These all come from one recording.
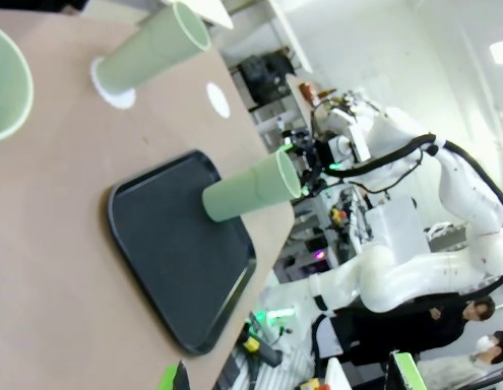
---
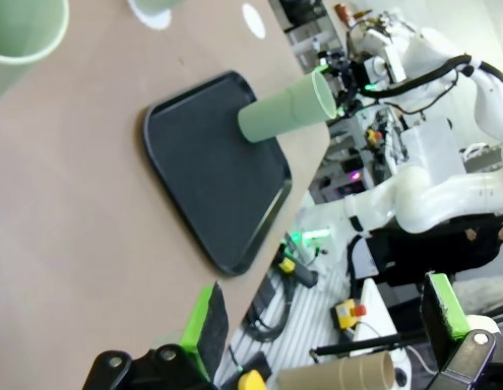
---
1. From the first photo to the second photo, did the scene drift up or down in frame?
Up
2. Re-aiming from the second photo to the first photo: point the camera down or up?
Up
